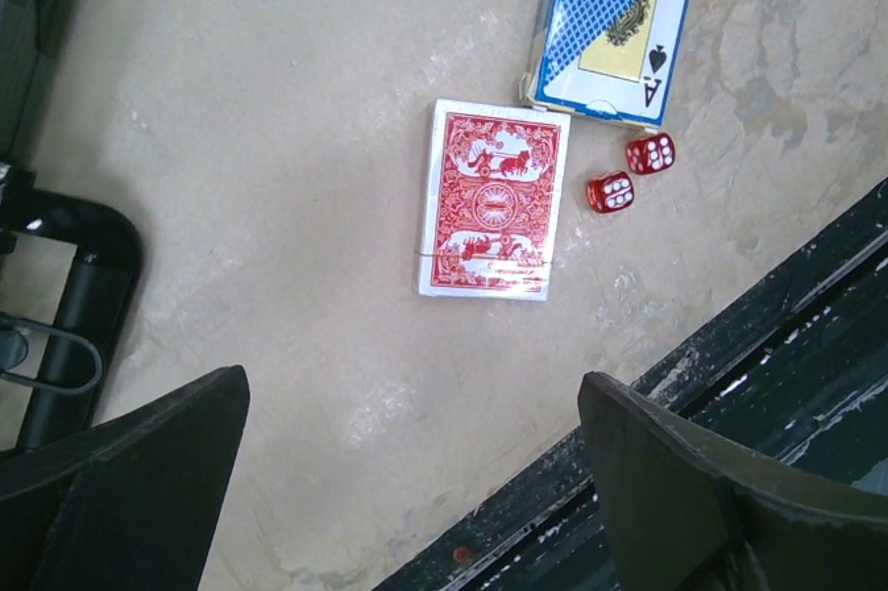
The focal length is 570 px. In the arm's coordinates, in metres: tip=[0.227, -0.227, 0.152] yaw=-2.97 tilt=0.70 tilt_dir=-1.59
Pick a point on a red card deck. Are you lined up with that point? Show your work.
Red card deck: at (497, 152)
Spot straight below the gripper: (378, 293)
Error right in the picture ≈ 0.054 m
Error up in the picture ≈ 0.069 m
Picture right, in the arm's axes = (cos(yaw), sin(yaw)) = (cos(-2.97), sin(-2.97)) = (-0.985, -0.171)
Picture up, in the arm's axes = (-sin(yaw), cos(yaw)) = (0.171, -0.985)
Move = error right · picture right + error up · picture up = 0.054 · (-0.985, -0.171) + 0.069 · (0.171, -0.985) = (-0.041, -0.077) m
Goal = tip + move = (0.227, -0.227) + (-0.041, -0.077) = (0.186, -0.304) m
Distance to move = √((-0.041)² + (-0.077)²) = 0.087 m
Lined up (within 0.02 m)? 0.087 ≥ 0.02, so no
